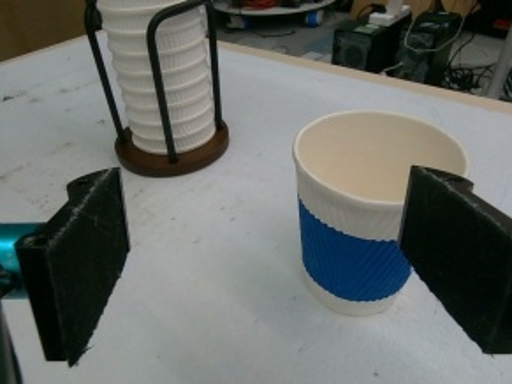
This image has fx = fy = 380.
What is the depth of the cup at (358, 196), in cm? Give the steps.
Real span ≈ 10.5 cm
Opposite edges: (308, 286), (403, 117)
Span in the image = √((403 - 308)² + (286 - 117)²) = 194 px
Distance from the camera = focal length × real span / span in the image = 380 × 10.5 / 194 = 20.6 cm
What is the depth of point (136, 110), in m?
0.313
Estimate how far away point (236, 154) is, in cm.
34.8
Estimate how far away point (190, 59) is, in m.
0.294
